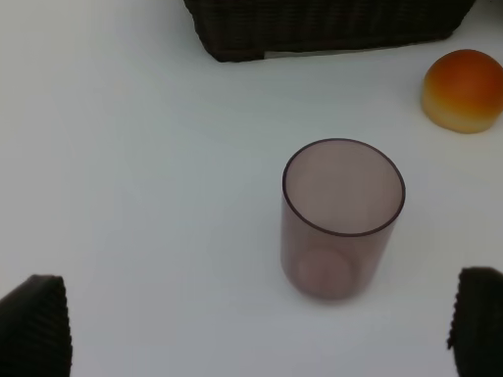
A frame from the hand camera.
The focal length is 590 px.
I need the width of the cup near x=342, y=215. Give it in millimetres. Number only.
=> 65
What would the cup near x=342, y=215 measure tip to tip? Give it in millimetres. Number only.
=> 103
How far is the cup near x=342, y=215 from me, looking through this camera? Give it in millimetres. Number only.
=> 394
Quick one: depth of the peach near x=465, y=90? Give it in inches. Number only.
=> 18.0
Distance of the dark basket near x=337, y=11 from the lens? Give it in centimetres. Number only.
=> 49.4
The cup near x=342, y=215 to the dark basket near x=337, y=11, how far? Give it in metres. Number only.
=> 0.186
